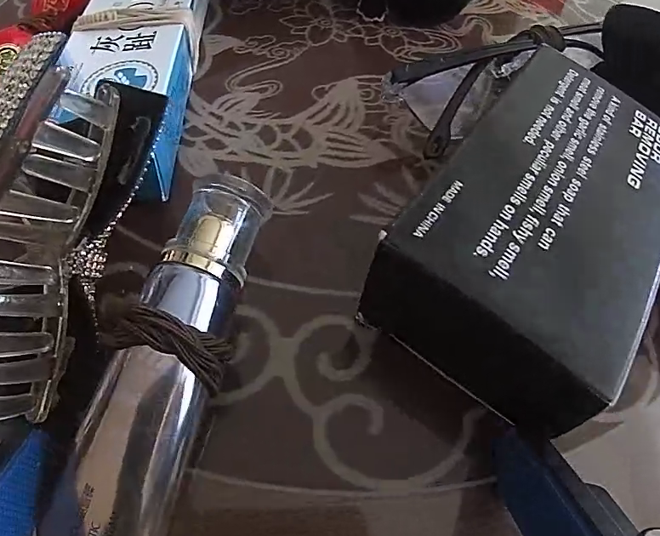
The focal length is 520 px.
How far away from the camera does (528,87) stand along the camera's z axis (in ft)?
0.444

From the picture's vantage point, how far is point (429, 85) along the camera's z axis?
181mm

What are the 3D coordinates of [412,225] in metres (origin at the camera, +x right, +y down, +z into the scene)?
(0.017, -0.009, 0.105)

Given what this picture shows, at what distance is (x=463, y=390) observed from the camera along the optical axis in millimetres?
126

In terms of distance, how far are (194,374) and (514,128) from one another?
0.097 m

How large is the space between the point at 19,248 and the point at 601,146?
14.2 centimetres

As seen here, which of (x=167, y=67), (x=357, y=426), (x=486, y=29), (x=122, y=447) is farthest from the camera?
(x=486, y=29)

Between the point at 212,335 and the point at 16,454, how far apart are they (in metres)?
0.048

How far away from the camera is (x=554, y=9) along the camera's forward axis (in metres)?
0.234

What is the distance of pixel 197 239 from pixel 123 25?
97 millimetres

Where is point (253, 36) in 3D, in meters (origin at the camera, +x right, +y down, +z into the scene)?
(-0.029, -0.093, 0.194)

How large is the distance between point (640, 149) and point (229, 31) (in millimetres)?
157

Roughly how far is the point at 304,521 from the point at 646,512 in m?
0.093

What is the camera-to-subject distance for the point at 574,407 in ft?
0.320

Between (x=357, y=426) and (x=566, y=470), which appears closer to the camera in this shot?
(x=566, y=470)

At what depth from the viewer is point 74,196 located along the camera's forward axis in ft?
0.320

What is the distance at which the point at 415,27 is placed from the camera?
20.6 cm

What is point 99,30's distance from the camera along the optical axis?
0.507 ft

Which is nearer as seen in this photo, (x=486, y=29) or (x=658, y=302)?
(x=658, y=302)

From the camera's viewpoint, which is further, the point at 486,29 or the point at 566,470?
the point at 486,29

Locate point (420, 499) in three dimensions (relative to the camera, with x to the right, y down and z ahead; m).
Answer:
(0.022, 0.053, 0.111)

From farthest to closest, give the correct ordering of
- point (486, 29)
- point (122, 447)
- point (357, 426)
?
point (486, 29)
point (357, 426)
point (122, 447)

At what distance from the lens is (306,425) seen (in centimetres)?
11.8
